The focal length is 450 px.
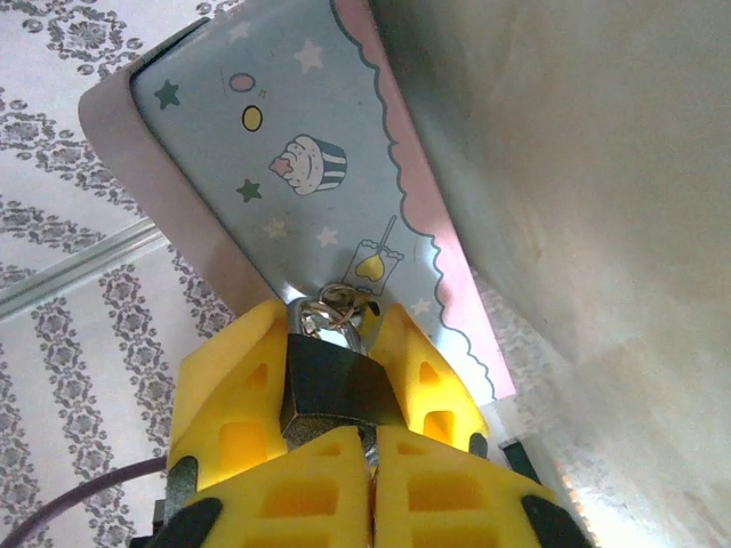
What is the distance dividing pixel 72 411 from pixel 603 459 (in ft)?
2.640

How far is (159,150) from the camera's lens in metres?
0.119

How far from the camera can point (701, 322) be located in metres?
0.065

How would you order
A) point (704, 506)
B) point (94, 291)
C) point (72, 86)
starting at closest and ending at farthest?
point (704, 506), point (72, 86), point (94, 291)

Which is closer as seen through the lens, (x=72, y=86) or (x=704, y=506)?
(x=704, y=506)

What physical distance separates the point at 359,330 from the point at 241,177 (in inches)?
2.25

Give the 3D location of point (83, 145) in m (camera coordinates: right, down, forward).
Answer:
(-0.334, -0.151, 0.520)

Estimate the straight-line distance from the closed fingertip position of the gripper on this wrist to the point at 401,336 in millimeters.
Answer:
31

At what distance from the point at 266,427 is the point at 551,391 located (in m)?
0.137

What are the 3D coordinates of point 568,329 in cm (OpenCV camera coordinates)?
(5.9, 1.6, 13.0)

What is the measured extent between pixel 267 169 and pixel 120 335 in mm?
728

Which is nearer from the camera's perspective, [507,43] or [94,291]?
[507,43]

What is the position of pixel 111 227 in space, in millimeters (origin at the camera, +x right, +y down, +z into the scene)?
(-410, -74, 709)

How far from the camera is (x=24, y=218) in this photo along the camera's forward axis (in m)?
0.594

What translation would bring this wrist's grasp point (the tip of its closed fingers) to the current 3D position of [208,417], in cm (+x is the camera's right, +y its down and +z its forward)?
(-3.5, -0.5, 0.2)

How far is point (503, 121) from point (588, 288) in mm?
43

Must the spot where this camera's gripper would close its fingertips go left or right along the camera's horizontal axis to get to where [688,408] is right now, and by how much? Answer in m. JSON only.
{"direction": "right", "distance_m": 0.058}

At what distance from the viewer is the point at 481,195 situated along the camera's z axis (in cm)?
15.2

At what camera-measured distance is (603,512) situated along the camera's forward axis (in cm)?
20.5

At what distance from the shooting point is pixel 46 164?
524 millimetres

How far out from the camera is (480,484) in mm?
67

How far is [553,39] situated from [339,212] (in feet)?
0.259

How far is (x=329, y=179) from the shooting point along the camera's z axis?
13.0 centimetres

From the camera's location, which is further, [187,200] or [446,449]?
[187,200]

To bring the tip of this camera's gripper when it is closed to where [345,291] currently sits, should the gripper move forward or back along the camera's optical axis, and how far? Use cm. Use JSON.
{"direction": "forward", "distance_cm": 5.3}

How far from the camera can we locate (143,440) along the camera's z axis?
694 mm

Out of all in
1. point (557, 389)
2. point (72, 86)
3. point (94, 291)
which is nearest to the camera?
point (557, 389)
